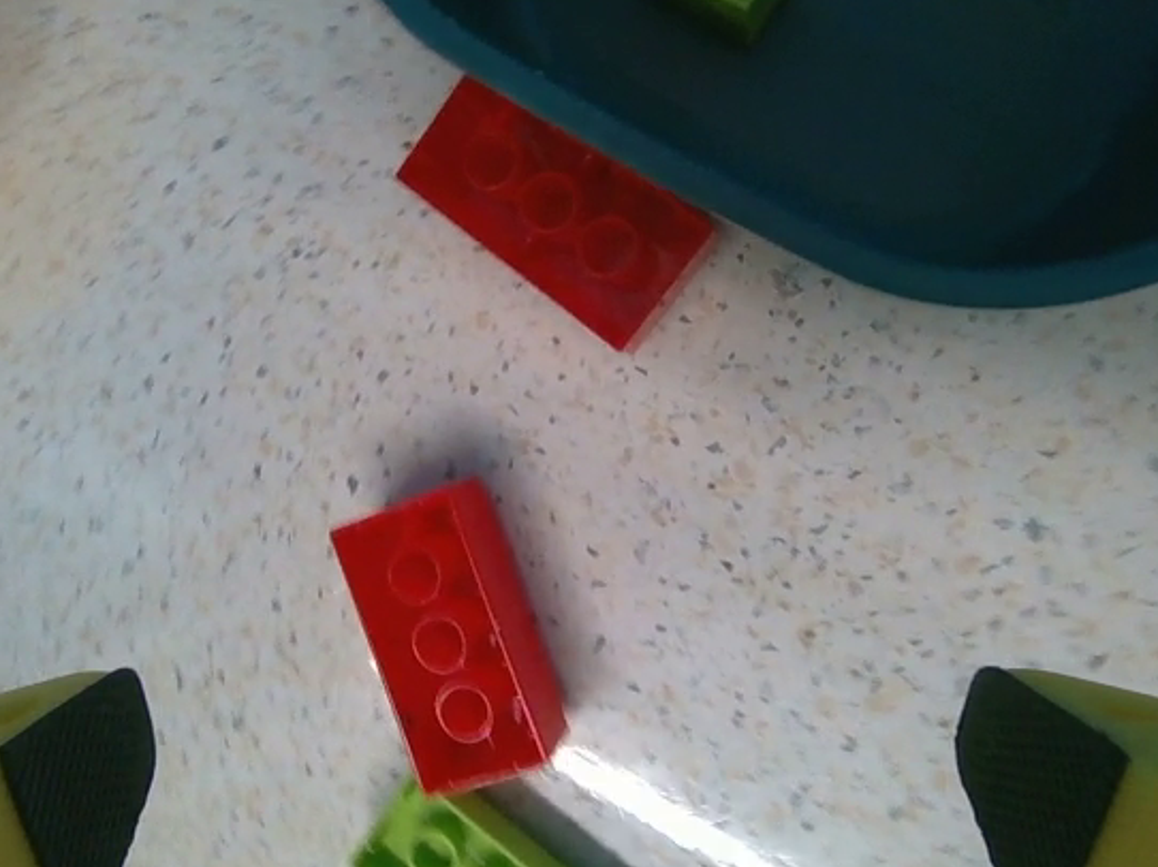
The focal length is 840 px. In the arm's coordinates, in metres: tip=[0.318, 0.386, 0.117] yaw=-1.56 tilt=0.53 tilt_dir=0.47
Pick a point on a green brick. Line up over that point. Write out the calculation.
Green brick: pixel (441, 853)
Spot straight below the gripper: (664, 559)
Offset right in the image ≈ -0.054 m
Offset up in the image ≈ -0.072 m
Image right, in the arm's axes = (cos(yaw), sin(yaw)) = (cos(-1.56), sin(-1.56)) = (0.011, -1.000)
Image up, in the arm's axes = (-sin(yaw), cos(yaw)) = (1.000, 0.011)
Move = offset right * image right + offset up * image up = -0.054 * (0.011, -1.000) + (-0.072) * (1.000, 0.011) = (-0.073, 0.053) m
Goal = tip + move = (0.318, 0.386) + (-0.073, 0.053) = (0.245, 0.439) m
Distance to move = sqrt((-0.073)^2 + 0.053^2) = 0.090 m
Lined up before the move (within 0.02 m)? 0.090 >= 0.02, so no
